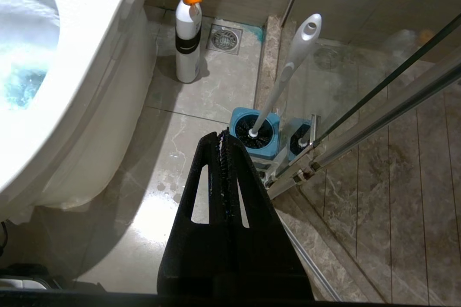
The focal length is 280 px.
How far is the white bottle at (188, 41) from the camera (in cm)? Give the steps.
Actual size ≈ 5.7 cm
Endpoints: (175, 41), (200, 41)
Apparent size = 200 − 175 = 25 px
Depth = focal length × actual size / apparent size = 280 × 5.7 / 25 = 63.8 cm
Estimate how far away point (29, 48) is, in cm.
51.6
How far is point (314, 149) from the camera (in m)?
0.385
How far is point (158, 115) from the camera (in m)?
0.771
